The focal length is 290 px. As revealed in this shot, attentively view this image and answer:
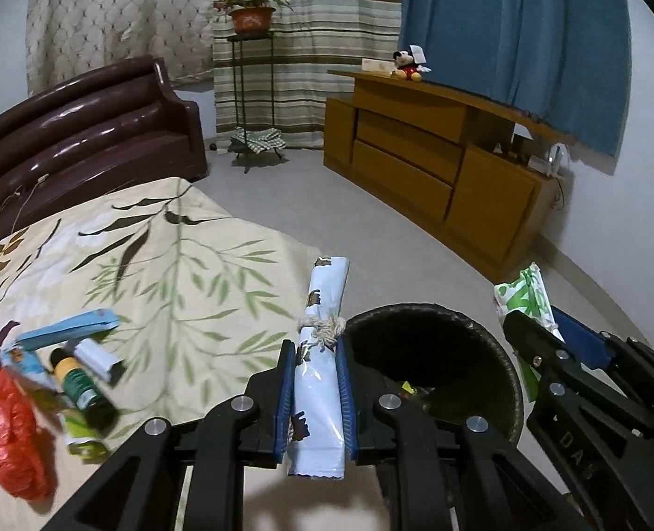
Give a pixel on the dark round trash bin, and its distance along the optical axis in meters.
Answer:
(508, 374), 0.262 meters

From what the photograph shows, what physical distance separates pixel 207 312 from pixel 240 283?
0.035 m

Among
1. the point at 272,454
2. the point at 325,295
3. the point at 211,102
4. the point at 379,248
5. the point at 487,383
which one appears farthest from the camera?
the point at 211,102

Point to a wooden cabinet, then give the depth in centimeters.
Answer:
(441, 169), 111.6 centimeters

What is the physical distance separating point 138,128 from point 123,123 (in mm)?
133

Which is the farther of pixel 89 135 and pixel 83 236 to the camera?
pixel 89 135

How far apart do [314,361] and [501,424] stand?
272mm

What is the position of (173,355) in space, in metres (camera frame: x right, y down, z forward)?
(-0.097, 0.057, 0.156)

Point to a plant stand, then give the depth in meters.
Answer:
[239, 90], 1.712 meters

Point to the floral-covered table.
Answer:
[161, 280]

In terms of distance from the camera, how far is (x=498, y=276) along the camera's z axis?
3.481 feet

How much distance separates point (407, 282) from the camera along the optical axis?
3.542 feet

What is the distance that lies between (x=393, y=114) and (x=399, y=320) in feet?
3.804

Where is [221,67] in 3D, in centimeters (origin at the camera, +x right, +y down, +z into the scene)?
(-77.8, -152.7, 169.3)

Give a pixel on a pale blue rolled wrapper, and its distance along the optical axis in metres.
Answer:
(318, 383), 0.094 metres

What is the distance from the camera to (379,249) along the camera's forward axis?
1227 mm

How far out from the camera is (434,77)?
1357 mm

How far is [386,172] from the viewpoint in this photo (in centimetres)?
141.6

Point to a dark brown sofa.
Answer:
(73,146)

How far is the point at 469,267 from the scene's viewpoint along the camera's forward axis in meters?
1.168

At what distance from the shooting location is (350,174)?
1684mm

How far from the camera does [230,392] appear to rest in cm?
14.2

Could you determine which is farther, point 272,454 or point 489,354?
point 489,354
